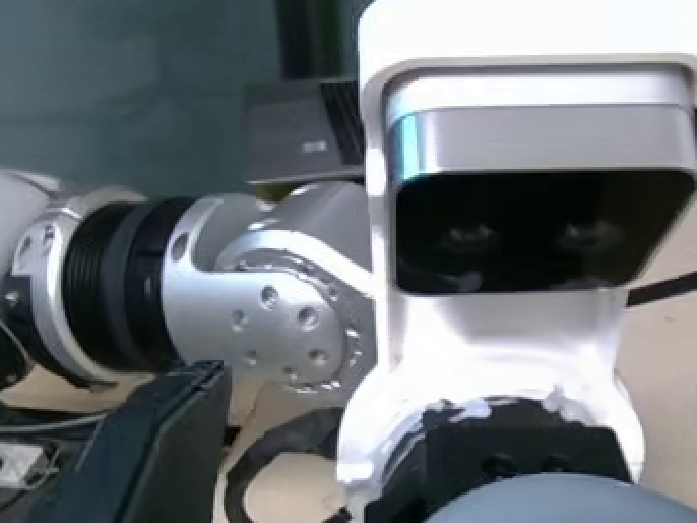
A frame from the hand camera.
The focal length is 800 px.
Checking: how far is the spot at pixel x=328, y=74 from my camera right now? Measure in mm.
Estimated at 1057 mm.

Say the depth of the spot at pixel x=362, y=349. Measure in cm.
It's about 24.1 cm away.

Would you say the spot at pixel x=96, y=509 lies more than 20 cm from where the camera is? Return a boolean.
False

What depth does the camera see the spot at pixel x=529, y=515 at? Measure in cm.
10.5 cm from the camera.

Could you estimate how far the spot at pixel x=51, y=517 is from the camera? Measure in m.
0.085 m from the camera.

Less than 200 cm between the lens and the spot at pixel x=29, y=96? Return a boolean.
True

